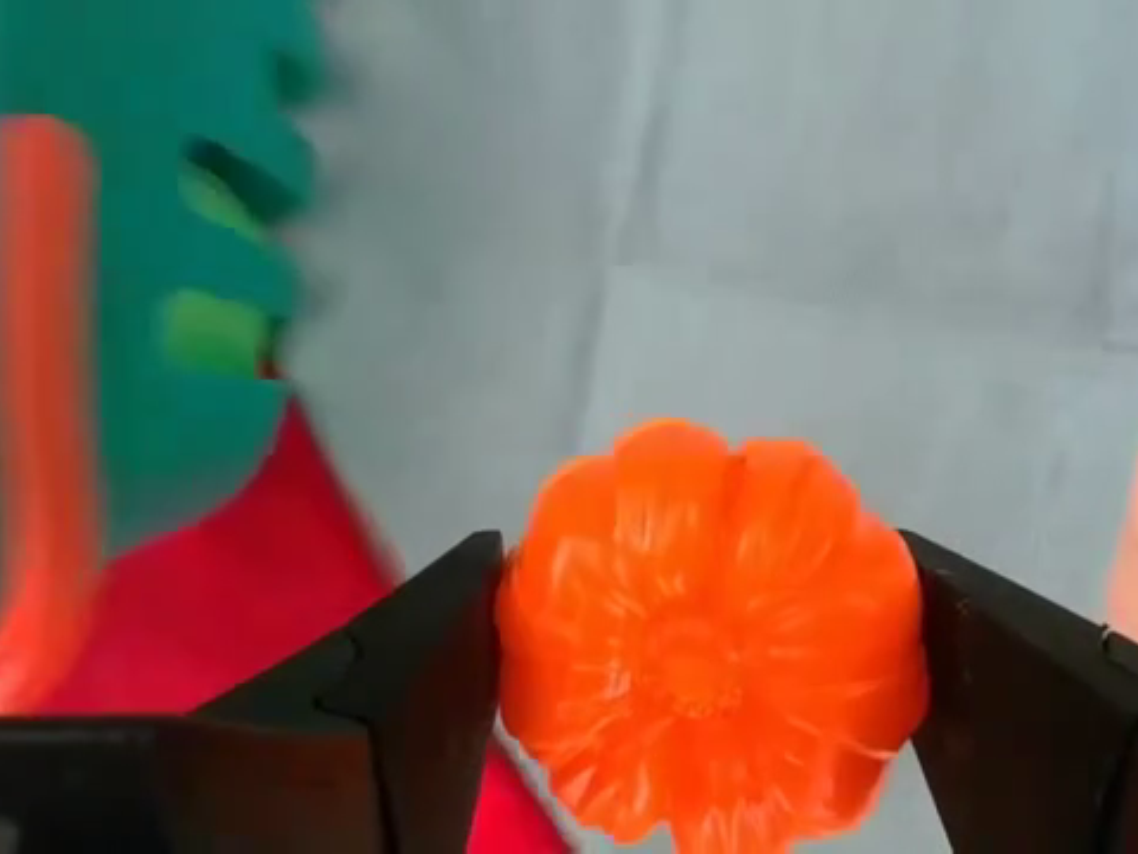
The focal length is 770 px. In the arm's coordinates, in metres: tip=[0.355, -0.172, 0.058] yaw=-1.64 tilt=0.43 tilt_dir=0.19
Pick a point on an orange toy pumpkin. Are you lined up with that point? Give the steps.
Orange toy pumpkin: pixel (714, 677)
Where the gripper would land: (673, 570)
Offset right in the image ≈ 0.006 m
Offset up in the image ≈ -0.009 m
Image right, in the arm's axes = (cos(yaw), sin(yaw)) = (cos(-1.64), sin(-1.64)) = (-0.069, -0.998)
Image up, in the arm's axes = (-sin(yaw), cos(yaw)) = (0.998, -0.069)
Move = offset right * image right + offset up * image up = 0.006 * (-0.069, -0.998) + (-0.009) * (0.998, -0.069) = (-0.009, -0.005) m
Goal = tip + move = (0.355, -0.172) + (-0.009, -0.005) = (0.346, -0.177) m
Distance to move = sqrt((-0.009)^2 + (-0.005)^2) = 0.010 m
Lined up (within 0.02 m)? 0.010 < 0.02, so yes
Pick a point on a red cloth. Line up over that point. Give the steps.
Red cloth: pixel (245, 584)
Where the gripper would land: (673, 570)
Offset right in the image ≈ -0.103 m
Offset up in the image ≈ -0.011 m
Image right, in the arm's axes = (cos(yaw), sin(yaw)) = (cos(-1.64), sin(-1.64)) = (-0.069, -0.998)
Image up, in the arm's axes = (-sin(yaw), cos(yaw)) = (0.998, -0.069)
Move = offset right * image right + offset up * image up = -0.103 * (-0.069, -0.998) + (-0.011) * (0.998, -0.069) = (-0.004, 0.104) m
Goal = tip + move = (0.355, -0.172) + (-0.004, 0.104) = (0.351, -0.068) m
Distance to move = sqrt((-0.004)^2 + 0.104^2) = 0.104 m
Lined up before the move (within 0.02 m)? 0.104 >= 0.02, so no
